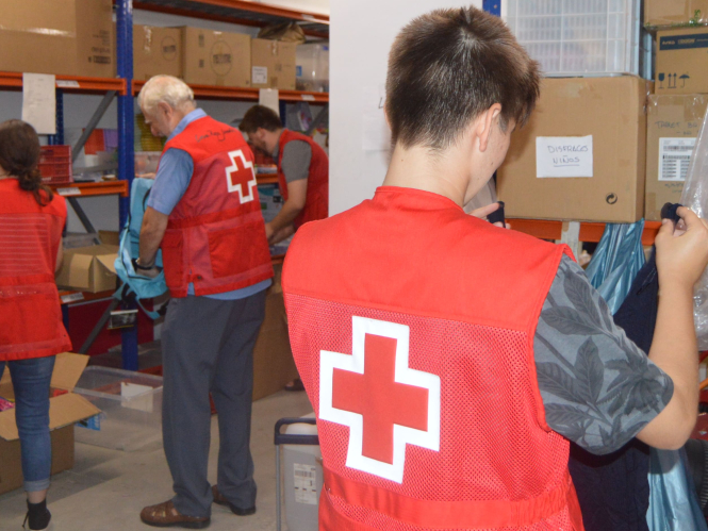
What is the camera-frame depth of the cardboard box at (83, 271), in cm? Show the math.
Edge pixels: (56, 276), (117, 276)
Real size across the line of sight ≈ 32.1 cm
Apparent size = 117 - 56 = 61 px
Focal length ≈ 850 px
Depth = focal length × real size / apparent size = 850 × 32.1 / 61 = 447.3 cm
